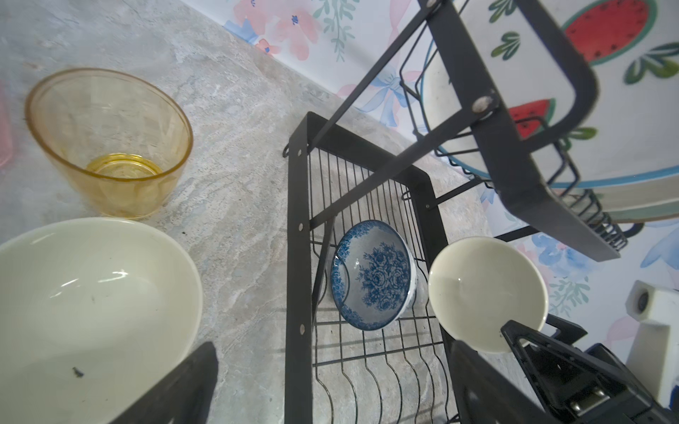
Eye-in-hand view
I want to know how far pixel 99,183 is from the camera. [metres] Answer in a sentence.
The camera sees pixel 99,183 at a depth of 0.150 metres.
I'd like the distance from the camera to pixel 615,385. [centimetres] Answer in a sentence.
Looking through the camera, pixel 615,385 is about 17.9 centimetres away.
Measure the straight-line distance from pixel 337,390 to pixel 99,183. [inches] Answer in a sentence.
Going straight from pixel 337,390 to pixel 99,183 covers 11.3 inches.
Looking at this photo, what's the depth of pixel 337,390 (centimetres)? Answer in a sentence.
The distance between the lens and pixel 337,390 is 27.6 centimetres.
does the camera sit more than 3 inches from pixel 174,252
yep
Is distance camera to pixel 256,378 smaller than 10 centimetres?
nope
